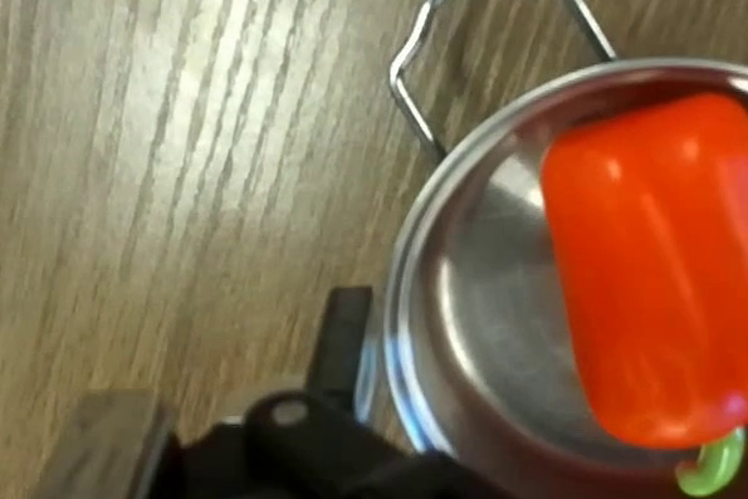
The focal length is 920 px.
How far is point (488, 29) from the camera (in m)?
0.183
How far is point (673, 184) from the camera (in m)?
0.152
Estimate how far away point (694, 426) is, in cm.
15.2
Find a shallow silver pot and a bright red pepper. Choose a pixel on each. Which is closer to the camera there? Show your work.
Shallow silver pot: at (483, 382), depth ≈ 19.6 cm
Bright red pepper: at (707, 328), depth ≈ 15.0 cm
Comparison: 15.0 < 19.6
Closer to the camera: bright red pepper
